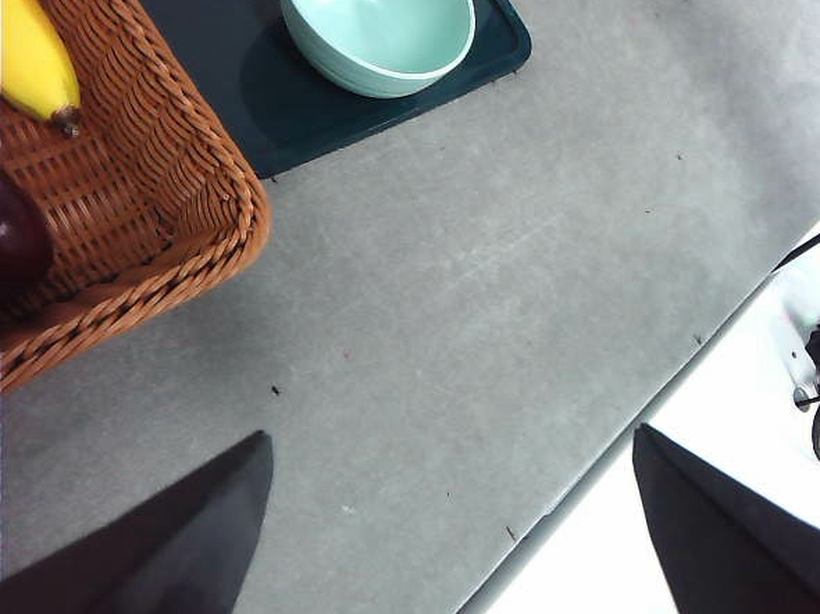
If the left and right halves of the photo were swapped, would the banana at 38,81 end up in the left half?
[A] yes
[B] no
=> [B] no
From the middle of the image, which direction, right or left, should a sideways sweep go so that it meets the banana at 38,81 on its way to the border?
[A] right
[B] left
=> [B] left
Would the basket at 153,202 mostly fit inside a crop of the image's right half?
[A] no
[B] yes
=> [A] no
Which half, top or bottom, does the basket at 153,202 occupy after the frame is given a three-quarter turn anticlockwise?
[A] top
[B] bottom
=> [A] top
